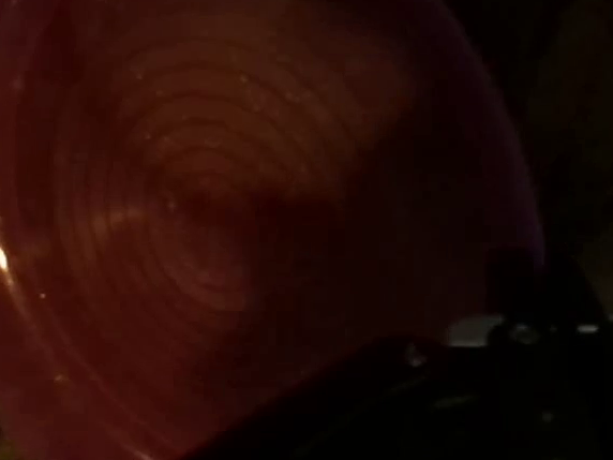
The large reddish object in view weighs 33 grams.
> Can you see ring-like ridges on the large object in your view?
Yes, several rings
> Check which of the spot at [12, 385] and the spot at [163, 36] is farther from the camera.
The spot at [12, 385].
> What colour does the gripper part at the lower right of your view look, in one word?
Black
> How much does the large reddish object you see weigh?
It weighs 33 grams.
> Tell which is farther away: the spot at [425, 102] or the spot at [29, 128].
The spot at [29, 128].
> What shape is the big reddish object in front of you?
It is round, like a disc.
